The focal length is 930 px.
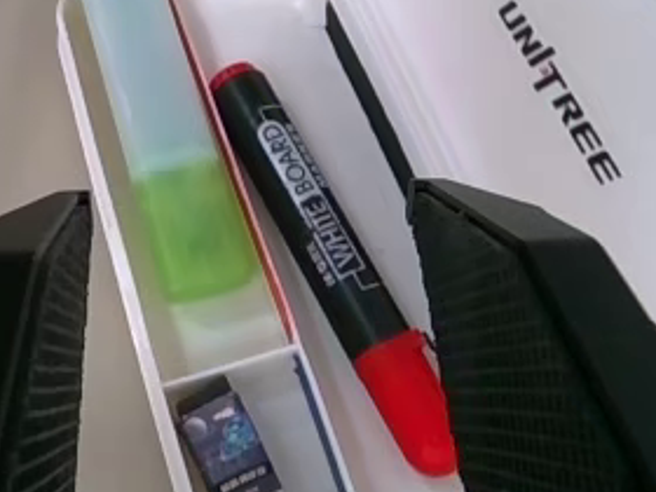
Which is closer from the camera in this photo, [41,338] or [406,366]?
[41,338]

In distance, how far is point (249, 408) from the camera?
0.242 metres

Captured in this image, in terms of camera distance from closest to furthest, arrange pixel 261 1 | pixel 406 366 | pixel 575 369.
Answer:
pixel 575 369 → pixel 406 366 → pixel 261 1

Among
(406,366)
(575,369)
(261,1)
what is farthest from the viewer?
(261,1)

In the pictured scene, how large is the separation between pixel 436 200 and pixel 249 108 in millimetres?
159

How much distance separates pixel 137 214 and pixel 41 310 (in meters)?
0.187

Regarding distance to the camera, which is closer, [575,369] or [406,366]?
[575,369]

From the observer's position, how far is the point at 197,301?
0.247 metres

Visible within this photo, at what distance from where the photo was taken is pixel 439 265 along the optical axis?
10.5cm

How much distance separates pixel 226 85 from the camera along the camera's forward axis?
0.261 m

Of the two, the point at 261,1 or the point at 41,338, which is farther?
the point at 261,1

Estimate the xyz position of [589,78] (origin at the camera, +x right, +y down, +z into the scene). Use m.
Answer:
(0.058, -0.038, 0.215)

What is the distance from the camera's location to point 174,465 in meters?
0.235

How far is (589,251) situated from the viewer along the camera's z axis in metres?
0.082

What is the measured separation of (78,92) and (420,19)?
10.1 cm

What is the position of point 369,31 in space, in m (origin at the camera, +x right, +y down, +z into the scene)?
(0.012, -0.063, 0.272)

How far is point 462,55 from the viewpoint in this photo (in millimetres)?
249

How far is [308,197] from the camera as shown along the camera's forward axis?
249mm

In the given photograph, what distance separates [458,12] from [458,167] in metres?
0.041

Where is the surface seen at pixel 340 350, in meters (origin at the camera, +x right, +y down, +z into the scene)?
(0.003, 0.027, 0.251)

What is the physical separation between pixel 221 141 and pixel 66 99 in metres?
0.056

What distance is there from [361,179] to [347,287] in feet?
0.136

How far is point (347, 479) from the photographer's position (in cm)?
23.4
